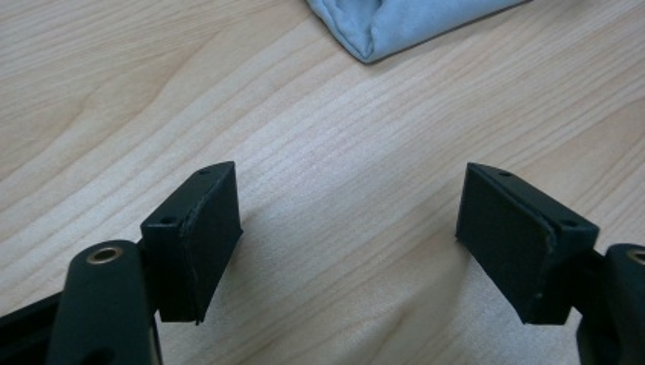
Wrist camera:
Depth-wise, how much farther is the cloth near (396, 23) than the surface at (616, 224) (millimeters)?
about 31 millimetres
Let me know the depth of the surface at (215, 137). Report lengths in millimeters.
about 120 millimetres
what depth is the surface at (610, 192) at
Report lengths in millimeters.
about 111 millimetres
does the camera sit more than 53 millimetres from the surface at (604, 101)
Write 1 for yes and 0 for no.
1
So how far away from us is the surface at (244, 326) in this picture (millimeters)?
about 91 millimetres
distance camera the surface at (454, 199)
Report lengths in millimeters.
about 109 millimetres
